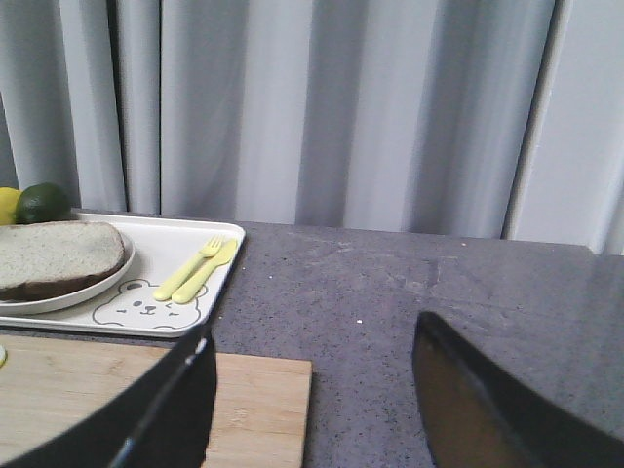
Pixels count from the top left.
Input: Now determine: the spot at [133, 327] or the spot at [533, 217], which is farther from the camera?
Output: the spot at [533, 217]
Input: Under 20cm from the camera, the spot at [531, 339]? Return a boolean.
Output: false
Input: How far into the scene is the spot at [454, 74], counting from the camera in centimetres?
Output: roughly 68.3cm
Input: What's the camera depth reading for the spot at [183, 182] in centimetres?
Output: roughly 77.0cm
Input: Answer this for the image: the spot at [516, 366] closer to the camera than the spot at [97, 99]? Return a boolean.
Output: true
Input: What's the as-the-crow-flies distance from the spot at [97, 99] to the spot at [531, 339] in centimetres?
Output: roughly 65.5cm
